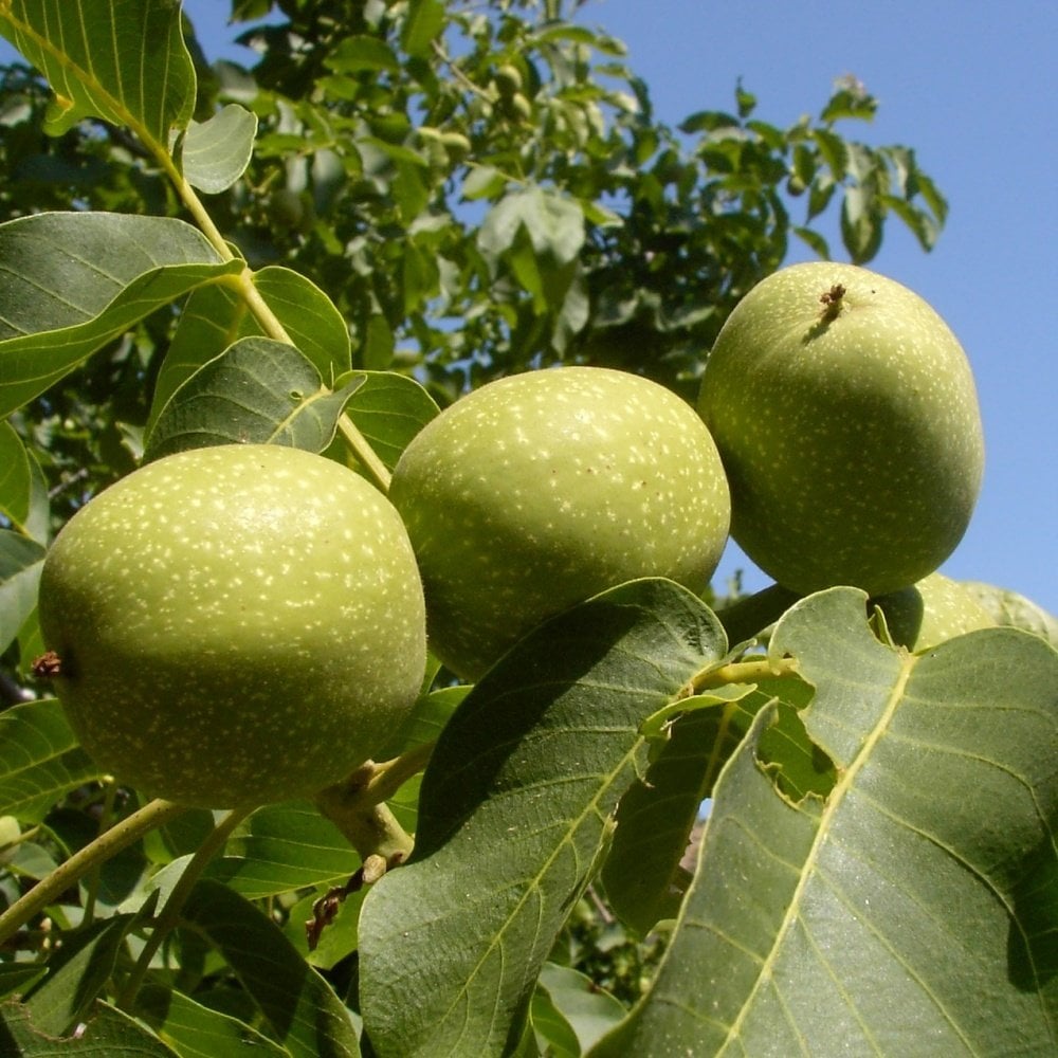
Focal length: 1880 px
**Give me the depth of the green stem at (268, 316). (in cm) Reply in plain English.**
About 27.1 centimetres from the camera.

